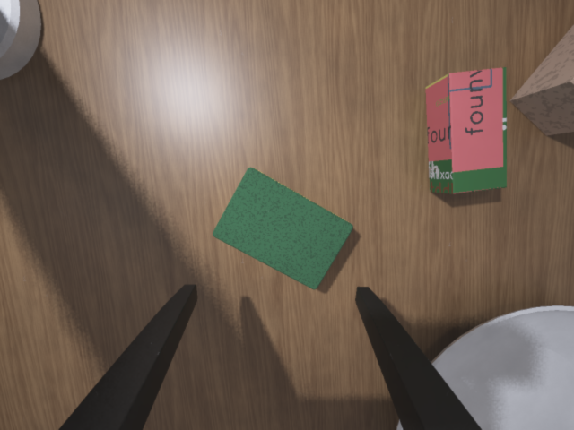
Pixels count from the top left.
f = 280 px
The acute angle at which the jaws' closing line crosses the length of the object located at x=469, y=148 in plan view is 82°.
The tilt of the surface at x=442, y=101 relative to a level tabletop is 90°.
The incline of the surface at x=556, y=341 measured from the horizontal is 20°.
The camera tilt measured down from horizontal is 82°.
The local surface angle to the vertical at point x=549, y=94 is 0°.
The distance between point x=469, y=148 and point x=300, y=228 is 13.1 centimetres.
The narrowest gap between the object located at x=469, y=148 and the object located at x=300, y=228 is 7.4 centimetres.
